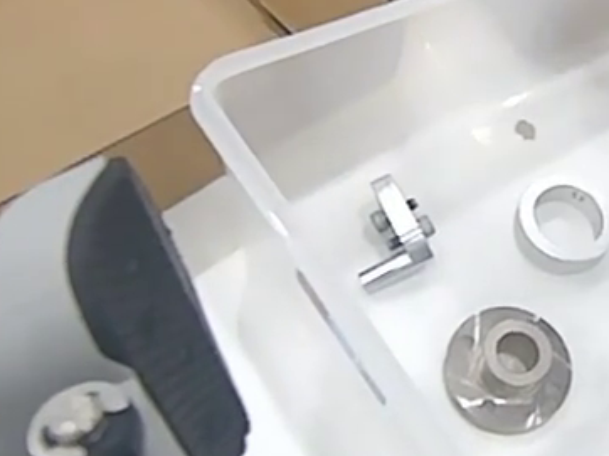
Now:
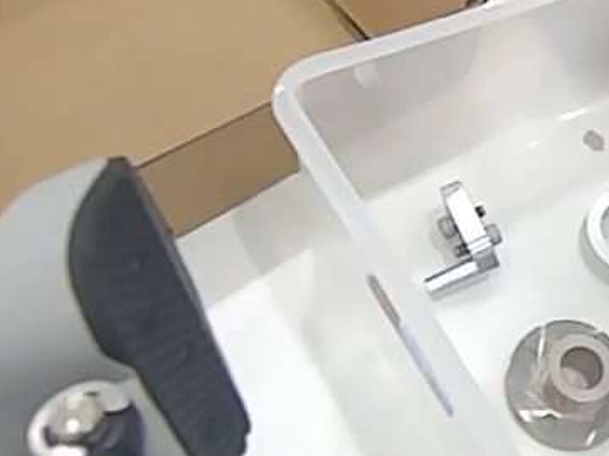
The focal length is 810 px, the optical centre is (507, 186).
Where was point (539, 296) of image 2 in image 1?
[473, 285]
